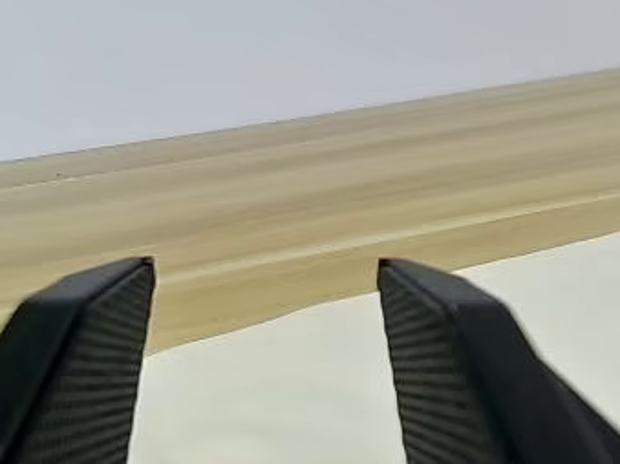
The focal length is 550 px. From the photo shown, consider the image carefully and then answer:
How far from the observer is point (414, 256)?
1.035 ft

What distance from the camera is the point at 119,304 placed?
0.267ft

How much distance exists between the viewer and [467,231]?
13.29 inches

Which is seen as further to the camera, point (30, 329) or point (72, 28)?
point (72, 28)

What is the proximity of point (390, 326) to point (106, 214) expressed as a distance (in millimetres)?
338

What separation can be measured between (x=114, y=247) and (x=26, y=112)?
24.3 centimetres

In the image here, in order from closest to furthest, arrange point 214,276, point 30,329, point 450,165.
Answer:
point 30,329 < point 214,276 < point 450,165

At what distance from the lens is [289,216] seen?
369 mm

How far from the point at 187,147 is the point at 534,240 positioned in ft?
1.081

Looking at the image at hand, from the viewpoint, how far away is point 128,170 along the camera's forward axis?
48.3 centimetres

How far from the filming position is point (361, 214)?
0.367m

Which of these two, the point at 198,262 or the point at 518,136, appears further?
the point at 518,136

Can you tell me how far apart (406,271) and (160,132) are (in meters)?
0.489

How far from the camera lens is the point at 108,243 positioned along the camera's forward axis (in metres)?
0.346

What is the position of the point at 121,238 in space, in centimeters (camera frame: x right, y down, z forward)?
(-12.4, 0.4, 35.3)

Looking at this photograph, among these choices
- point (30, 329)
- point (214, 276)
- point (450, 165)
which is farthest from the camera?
point (450, 165)

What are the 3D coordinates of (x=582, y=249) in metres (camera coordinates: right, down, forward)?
(0.144, 0.009, 0.313)

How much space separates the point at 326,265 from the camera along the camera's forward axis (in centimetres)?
30.9

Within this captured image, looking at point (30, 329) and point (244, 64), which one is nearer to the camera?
point (30, 329)

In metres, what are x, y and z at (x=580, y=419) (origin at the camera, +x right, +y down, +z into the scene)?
(0.029, 0.020, 0.065)

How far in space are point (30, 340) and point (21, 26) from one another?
1.649ft

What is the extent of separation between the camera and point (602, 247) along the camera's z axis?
1.030ft

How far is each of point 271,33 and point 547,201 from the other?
314mm
